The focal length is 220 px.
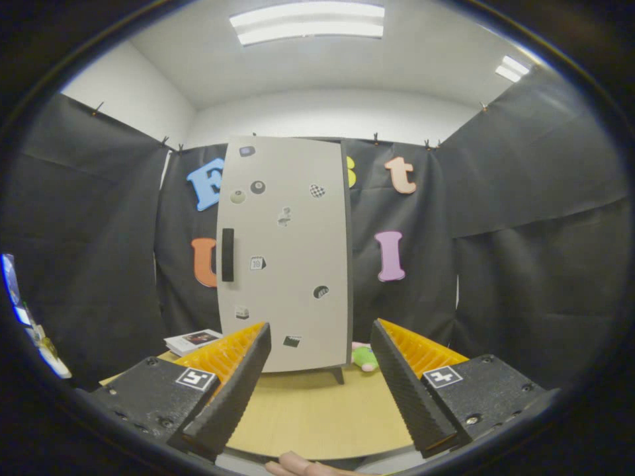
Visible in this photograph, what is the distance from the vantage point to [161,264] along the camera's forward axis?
1.021m

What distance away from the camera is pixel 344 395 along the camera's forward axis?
1.663 feet

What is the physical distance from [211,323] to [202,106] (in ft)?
8.434

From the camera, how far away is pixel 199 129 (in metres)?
1.721

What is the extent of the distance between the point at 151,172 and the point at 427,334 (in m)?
2.049

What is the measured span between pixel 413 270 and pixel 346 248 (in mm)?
777

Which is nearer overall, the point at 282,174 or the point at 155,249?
the point at 282,174

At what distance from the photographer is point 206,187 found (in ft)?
3.875

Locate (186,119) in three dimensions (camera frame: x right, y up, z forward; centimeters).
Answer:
(-139.5, 148.6, 167.9)

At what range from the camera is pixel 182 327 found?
3.240 feet

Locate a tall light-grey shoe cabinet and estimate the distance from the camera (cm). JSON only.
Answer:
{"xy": [282, 255], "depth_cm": 51.4}

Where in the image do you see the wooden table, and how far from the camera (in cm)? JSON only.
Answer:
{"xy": [315, 406], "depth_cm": 44.0}

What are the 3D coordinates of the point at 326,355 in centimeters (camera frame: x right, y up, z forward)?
(2.4, -34.8, 48.5)

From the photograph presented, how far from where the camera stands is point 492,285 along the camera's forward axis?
812 millimetres

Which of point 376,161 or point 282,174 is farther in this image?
point 376,161

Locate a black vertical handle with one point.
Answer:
[227, 255]

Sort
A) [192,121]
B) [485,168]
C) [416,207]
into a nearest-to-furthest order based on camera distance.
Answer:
[485,168]
[416,207]
[192,121]

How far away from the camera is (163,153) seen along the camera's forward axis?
1088mm

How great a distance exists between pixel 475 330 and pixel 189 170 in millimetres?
2078

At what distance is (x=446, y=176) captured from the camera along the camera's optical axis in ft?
3.907
